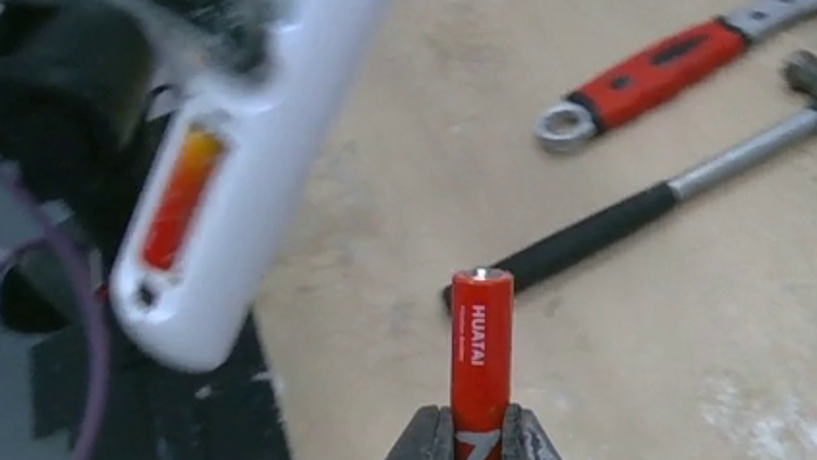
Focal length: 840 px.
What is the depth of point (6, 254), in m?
0.52
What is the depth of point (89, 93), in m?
0.38
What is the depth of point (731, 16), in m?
0.49
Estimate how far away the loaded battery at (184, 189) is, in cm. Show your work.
True size ≈ 4.2 cm
Endpoints: (152, 267), (209, 131)
Size in pixels = √((209 − 152)² + (267 − 131)²) = 147 px
Depth = focal length × true size / size in pixels = 840 × 4.2 / 147 = 24.0 cm
